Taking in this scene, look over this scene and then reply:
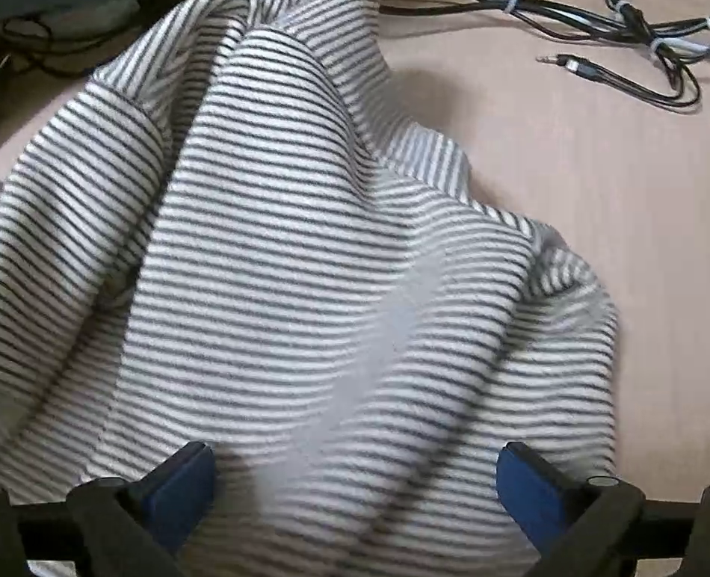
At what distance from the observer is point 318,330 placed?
169 mm

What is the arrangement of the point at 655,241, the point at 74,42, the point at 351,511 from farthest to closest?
1. the point at 74,42
2. the point at 655,241
3. the point at 351,511

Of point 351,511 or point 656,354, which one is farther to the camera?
point 656,354

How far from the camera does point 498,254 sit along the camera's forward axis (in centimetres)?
17.5

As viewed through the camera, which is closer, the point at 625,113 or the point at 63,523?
the point at 63,523

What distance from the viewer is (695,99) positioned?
300mm

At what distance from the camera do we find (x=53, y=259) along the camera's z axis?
0.17 meters

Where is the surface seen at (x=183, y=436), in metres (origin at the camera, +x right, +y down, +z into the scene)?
(-0.050, 0.043, 0.156)

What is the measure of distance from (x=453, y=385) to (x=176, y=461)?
0.252 ft

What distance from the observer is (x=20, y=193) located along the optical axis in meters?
0.16

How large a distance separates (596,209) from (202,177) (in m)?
0.17

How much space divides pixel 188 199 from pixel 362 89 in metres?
0.08

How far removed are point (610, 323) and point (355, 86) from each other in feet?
0.40

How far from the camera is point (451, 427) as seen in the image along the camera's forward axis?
0.15m

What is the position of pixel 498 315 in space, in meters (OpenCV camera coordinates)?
(0.042, 0.008, 0.162)

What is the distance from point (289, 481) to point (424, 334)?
0.06 m

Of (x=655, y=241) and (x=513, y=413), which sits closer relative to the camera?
(x=513, y=413)

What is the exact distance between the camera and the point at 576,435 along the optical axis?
0.15m

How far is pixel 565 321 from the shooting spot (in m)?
0.18

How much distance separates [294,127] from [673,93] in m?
0.27

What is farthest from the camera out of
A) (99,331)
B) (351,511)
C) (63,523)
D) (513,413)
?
(99,331)

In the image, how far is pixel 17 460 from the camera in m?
0.16

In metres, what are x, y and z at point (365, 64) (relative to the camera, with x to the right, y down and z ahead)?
(0.004, -0.085, 0.201)
